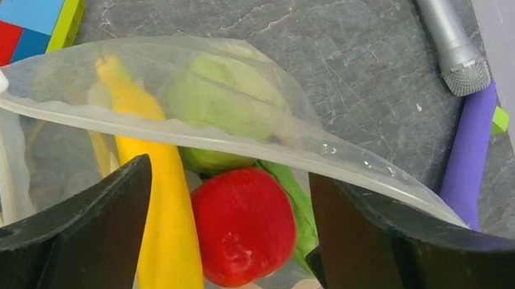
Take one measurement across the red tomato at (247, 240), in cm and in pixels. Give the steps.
Real size ≈ 6.9 cm
Edge pixels: (235, 170), (254, 279)
Size in pixels = √((254 − 235)² + (279 − 170)²) = 111 px
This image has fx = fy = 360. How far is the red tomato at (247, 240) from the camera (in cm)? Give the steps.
Depth = focal length × real size / size in pixels = 360 × 6.9 / 111 = 22.4 cm
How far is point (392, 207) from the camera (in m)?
0.091
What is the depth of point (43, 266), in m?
0.064
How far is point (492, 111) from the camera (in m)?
0.421
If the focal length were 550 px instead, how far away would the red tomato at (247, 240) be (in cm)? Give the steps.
Depth = focal length × real size / size in pixels = 550 × 6.9 / 111 = 34.2 cm
